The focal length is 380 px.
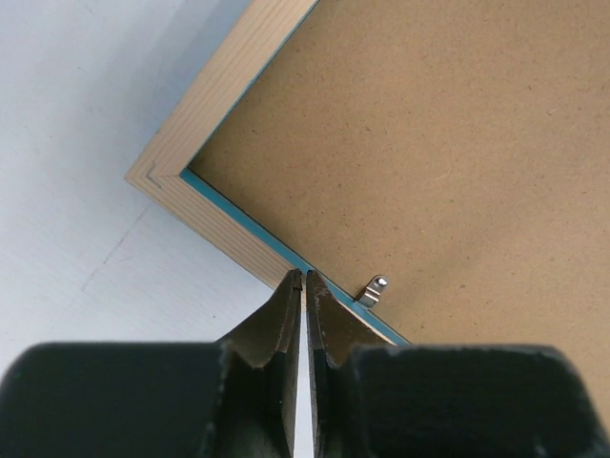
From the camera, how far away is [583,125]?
6.06 inches

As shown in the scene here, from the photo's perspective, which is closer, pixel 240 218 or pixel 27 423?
pixel 27 423

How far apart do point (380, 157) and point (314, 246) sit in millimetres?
51

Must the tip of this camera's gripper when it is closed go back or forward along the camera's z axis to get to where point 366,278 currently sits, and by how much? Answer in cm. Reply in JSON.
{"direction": "forward", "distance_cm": 3.4}

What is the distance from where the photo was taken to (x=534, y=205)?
16.9 centimetres

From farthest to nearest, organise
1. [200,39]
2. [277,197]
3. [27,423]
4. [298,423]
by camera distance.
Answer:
1. [298,423]
2. [277,197]
3. [200,39]
4. [27,423]

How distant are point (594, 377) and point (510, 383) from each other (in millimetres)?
249

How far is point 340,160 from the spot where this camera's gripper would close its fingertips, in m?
0.052

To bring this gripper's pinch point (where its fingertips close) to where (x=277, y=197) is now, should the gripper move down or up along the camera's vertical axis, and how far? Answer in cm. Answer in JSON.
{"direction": "up", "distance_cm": 3.3}

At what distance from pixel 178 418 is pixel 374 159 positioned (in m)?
0.142

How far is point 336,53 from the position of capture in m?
0.140

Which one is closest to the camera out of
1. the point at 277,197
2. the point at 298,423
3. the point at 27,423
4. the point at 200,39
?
the point at 27,423

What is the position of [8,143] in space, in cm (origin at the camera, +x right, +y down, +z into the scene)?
(-12.8, -3.9, 15.8)

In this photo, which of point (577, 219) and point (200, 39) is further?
point (577, 219)

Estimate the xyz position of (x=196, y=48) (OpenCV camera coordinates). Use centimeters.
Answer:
(-4.3, -7.2, 14.3)

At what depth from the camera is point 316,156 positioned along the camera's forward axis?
0.515 feet

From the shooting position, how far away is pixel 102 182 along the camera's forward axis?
16.6 centimetres

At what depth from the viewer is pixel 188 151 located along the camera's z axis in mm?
152

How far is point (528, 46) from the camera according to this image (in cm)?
14.0

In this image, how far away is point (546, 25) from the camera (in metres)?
0.138

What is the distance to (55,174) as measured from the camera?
16.4 centimetres

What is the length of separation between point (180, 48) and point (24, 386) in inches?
5.59

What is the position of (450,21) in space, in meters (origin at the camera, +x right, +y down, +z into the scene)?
(0.053, -0.078, 0.136)

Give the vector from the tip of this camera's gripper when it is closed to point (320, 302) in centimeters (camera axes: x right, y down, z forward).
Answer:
(0.5, 0.2, -4.3)

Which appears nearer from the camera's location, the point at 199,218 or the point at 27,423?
the point at 27,423

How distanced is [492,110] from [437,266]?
0.074 m

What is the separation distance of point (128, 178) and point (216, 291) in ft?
0.225
